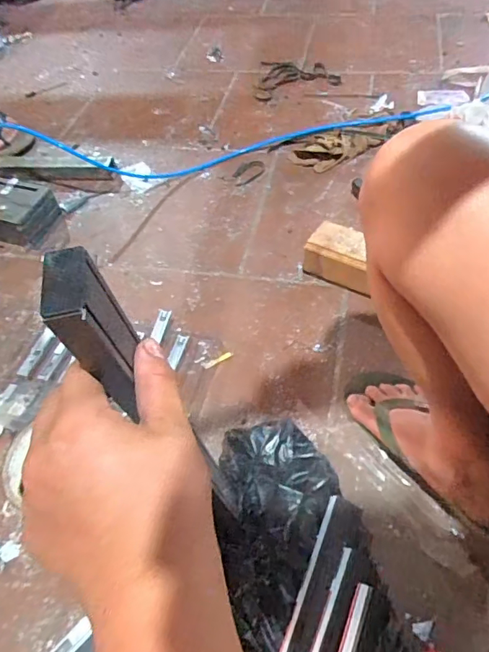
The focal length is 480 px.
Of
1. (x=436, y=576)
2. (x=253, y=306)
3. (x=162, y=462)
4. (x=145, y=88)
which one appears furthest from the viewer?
(x=145, y=88)

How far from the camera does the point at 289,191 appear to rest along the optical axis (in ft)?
3.33

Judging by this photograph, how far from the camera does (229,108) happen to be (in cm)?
122.0

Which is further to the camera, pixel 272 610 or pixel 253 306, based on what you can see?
pixel 253 306

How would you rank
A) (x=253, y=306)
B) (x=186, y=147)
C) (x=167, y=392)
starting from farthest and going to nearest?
(x=186, y=147), (x=253, y=306), (x=167, y=392)

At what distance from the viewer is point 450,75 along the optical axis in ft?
3.85

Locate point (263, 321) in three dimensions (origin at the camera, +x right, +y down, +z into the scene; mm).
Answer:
(34, -9, 837)

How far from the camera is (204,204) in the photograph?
39.97 inches

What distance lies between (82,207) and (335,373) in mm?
671

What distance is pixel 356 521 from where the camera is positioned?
2.084 ft

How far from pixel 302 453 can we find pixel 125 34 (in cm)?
144.1

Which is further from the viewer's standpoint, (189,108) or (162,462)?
(189,108)

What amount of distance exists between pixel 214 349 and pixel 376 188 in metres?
0.47

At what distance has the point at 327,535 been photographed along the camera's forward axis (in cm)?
62.5

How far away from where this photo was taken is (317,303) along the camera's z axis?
0.85 m

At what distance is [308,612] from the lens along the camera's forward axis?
1.919 feet

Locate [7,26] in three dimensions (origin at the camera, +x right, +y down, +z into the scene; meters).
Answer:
(-0.836, -1.056, 1.660)

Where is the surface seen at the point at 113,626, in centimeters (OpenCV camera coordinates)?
(-4.9, 11.4, 19.8)

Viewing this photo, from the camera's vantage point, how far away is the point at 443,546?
609mm

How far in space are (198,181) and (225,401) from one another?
544 mm

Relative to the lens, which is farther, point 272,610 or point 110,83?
point 110,83

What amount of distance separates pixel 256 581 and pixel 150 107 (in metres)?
1.11

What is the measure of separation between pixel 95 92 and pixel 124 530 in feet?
4.58
